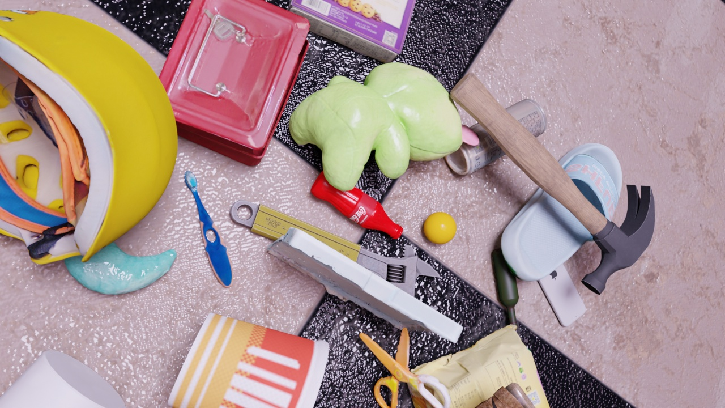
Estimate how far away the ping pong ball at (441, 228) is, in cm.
64.1
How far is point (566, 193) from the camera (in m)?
0.590
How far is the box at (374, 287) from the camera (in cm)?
55.0
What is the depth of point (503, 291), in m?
0.659
